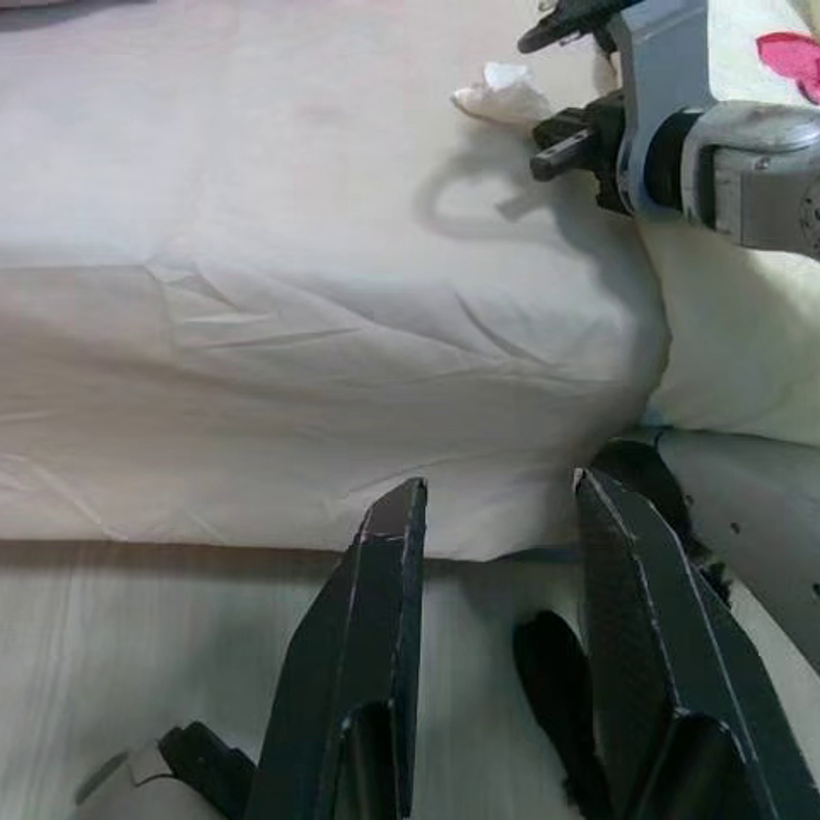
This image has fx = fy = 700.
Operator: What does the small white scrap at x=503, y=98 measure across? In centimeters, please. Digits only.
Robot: 4.8
